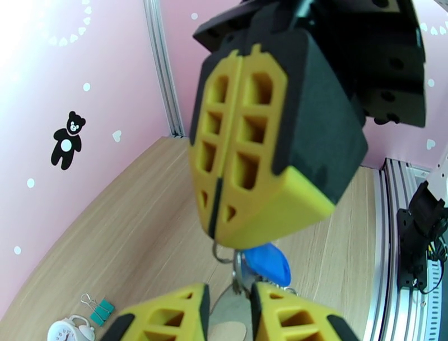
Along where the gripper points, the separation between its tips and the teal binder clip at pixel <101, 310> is 0.11 m.
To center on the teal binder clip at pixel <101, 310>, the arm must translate left.
